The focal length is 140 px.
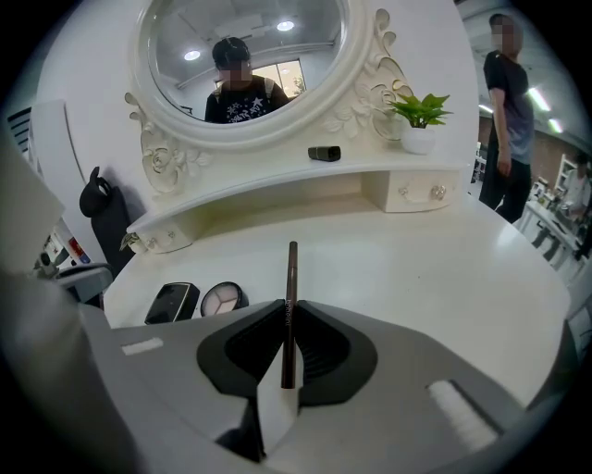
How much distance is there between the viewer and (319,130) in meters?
0.23

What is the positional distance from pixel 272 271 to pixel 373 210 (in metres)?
0.20

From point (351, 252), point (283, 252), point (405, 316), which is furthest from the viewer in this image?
point (283, 252)

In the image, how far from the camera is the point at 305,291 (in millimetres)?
137

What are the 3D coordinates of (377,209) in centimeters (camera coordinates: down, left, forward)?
(-4.2, -14.9, 22.5)

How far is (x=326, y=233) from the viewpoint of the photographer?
0.20 meters

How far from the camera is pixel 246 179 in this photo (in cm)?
20.6

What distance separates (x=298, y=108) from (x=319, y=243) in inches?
9.22

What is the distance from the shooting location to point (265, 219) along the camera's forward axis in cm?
27.5

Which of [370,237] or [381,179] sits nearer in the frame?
[370,237]

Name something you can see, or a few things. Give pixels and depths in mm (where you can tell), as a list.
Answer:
- potted plant (419, 117)
- slim brown pencil (291, 277)
- mirror (245, 56)
- small tube (323, 154): 189 mm
- shelf (277, 185)

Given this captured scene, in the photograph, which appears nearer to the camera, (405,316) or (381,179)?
(405,316)

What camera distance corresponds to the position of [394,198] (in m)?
0.19

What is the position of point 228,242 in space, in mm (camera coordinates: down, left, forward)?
(16, 121, 240)

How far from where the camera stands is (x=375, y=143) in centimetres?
23.3

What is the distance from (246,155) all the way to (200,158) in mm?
110

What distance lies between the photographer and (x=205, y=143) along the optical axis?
225 millimetres

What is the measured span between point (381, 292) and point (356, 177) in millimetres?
247
